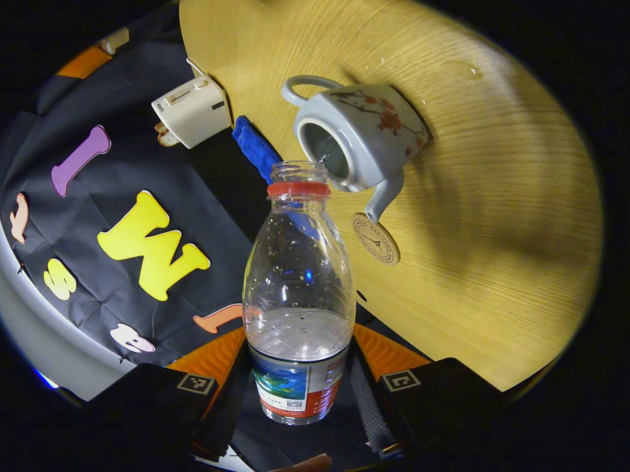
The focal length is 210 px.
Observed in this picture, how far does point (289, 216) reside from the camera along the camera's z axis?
0.10m

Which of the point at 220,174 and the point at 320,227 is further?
the point at 220,174

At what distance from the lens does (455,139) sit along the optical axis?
8.9 cm

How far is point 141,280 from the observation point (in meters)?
0.53

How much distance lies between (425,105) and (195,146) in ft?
2.02

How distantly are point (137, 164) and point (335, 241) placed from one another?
2.248 feet

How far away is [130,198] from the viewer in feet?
1.48

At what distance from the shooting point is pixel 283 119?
255 mm

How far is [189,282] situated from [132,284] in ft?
0.83

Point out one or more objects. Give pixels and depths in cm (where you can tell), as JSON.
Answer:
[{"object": "coaster", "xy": [375, 239], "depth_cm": 28.7}, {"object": "water bottle", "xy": [298, 288]}, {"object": "teapot", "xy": [357, 134], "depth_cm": 7.4}]

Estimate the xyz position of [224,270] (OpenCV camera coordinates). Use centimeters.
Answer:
(-29.3, 12.7, 62.0)

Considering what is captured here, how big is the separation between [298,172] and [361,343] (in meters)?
0.11

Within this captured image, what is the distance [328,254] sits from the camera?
0.316 ft

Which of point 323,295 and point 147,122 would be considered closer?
point 323,295

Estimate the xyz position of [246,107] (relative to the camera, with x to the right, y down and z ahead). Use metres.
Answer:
(-0.128, -0.285, 0.317)

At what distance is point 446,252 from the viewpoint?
171 mm

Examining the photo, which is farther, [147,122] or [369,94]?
[147,122]

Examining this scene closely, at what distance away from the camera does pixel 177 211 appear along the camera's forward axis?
524 mm
